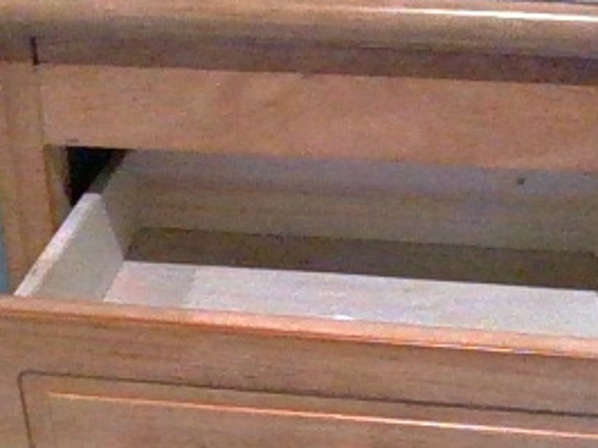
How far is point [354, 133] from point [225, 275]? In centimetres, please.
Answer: 15.5 cm
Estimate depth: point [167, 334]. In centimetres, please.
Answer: 37.3 cm
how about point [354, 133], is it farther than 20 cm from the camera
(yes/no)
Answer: yes
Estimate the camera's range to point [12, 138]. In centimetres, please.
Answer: 52.1 cm
